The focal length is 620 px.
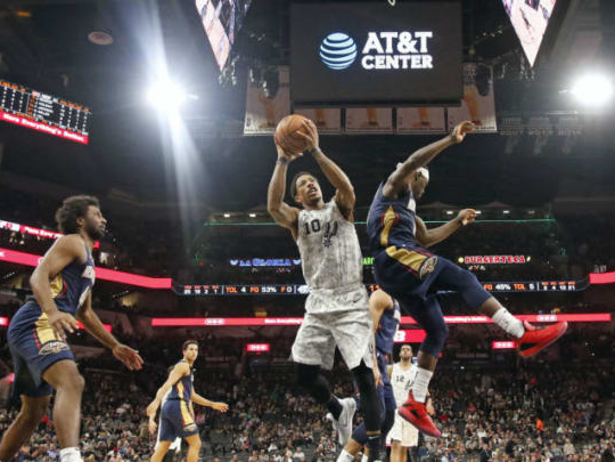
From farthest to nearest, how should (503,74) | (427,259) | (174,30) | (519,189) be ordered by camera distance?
(519,189), (503,74), (174,30), (427,259)

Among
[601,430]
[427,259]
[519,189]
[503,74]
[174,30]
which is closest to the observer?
[427,259]

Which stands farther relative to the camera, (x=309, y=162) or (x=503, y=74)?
(x=309, y=162)

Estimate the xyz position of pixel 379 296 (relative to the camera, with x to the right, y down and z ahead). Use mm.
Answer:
(830, 745, 7073)

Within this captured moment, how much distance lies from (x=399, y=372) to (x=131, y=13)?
363 inches

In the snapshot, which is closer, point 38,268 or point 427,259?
point 38,268

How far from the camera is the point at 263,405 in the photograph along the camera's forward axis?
26.7 meters

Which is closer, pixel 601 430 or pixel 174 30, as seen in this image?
pixel 174 30

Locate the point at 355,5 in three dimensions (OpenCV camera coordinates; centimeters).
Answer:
(84, -389, 1064)

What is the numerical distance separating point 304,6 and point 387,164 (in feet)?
48.9

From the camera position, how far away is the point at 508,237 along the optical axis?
3086 centimetres

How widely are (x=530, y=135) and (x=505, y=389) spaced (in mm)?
11665

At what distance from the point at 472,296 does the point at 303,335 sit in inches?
57.9

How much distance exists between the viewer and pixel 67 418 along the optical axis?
4.00 meters

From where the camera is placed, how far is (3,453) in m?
4.40

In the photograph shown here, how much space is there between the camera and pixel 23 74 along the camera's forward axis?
69.7ft

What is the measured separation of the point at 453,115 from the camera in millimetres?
18017

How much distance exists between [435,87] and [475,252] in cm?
2059

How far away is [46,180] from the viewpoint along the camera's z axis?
96.2 ft

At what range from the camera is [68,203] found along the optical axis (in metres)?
4.79

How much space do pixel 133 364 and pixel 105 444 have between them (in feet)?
53.2

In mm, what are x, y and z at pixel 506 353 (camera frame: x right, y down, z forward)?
(9652, 5919, 29979)

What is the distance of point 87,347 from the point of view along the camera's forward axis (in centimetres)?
2883
